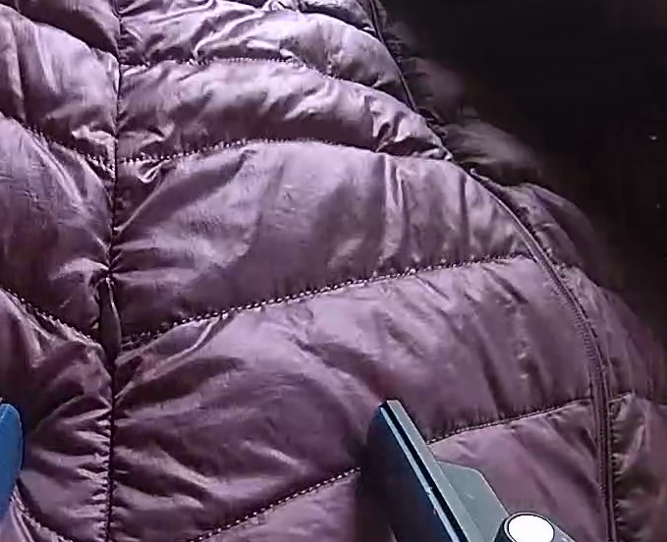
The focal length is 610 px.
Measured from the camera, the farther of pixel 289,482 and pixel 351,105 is pixel 351,105.
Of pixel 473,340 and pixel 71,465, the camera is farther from pixel 473,340.
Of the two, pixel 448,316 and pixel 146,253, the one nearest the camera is pixel 146,253.
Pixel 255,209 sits 14.1 cm from the camera.
